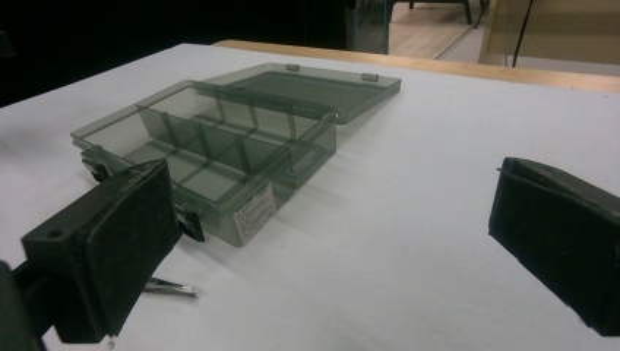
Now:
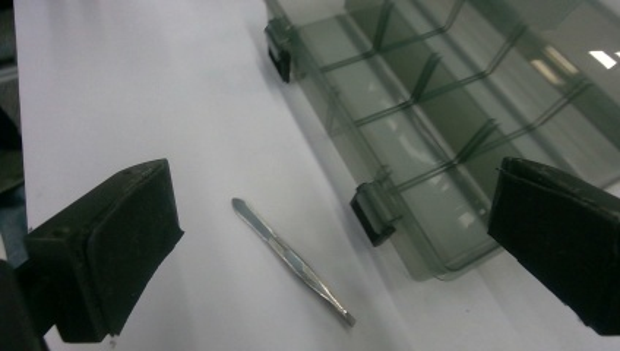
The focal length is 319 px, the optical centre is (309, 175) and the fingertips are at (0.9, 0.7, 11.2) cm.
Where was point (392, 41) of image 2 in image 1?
[188, 139]
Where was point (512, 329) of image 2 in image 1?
[314, 239]
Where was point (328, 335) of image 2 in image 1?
[179, 316]
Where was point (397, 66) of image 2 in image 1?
[195, 149]
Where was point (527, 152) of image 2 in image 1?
[294, 151]
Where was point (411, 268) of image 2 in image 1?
[233, 242]
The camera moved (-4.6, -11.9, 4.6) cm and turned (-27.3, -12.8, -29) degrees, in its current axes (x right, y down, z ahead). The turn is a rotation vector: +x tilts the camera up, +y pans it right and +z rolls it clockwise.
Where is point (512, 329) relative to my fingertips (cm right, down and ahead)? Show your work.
Match in image 1: (314, 239)
Lens distortion: small
With the camera's turn undone = (314, 239) rotated by (27.3, 12.8, 29) degrees = (392, 103)
Parallax in y = 103 - 329 = -226 px
Pixels from centre = 103 - 175 = -72 px
Depth = (focal length * move down - pixels from centre * move ahead) / parallax = (319 * (-11.9) - (-72) * 4.6) / (-226) = (-3796.1 - (-331.2)) / (-226) = -3464.9 / (-226) = 15.3 cm
Right of the camera: about 9.8 cm
Down from the camera: about 7.6 cm
Offset = (right, down, depth) - fingertips = (9.8, 7.6, 15.3) - (0.9, 0.7, 11.2) = (8.9, 6.9, 4.1) cm
Would closing now pinch that exact spot? no
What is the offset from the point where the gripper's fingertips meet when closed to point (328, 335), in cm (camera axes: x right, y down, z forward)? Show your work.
Match in image 1: (179, 316)
Lens distortion: small
With the camera's turn undone = (179, 316) rotated by (27.3, 12.8, 29) degrees = (249, 104)
Parallax in y = 104 - 335 = -231 px
Pixels from centre = 104 - 175 = -71 px
Depth = (focal length * move down - pixels from centre * move ahead) / parallax = (319 * (-11.9) - (-71) * 4.6) / (-231) = (-3796.1 - (-326.6)) / (-231) = -3469.5 / (-231) = 15.0 cm
Right of the camera = (x - centre x) * depth / focal length = (328 - 309) * 15.0 / 319 = 0.9 cm
Down from the camera = (y - centre y) * depth / focal length = (335 - 175) * 15.0 / 319 = 7.5 cm
Offset = (right, down, depth) - fingertips = (0.9, 7.5, 15.0) - (0.9, 0.7, 11.2) = (0.0, 6.8, 3.8) cm
Would closing now pinch that exact spot? no
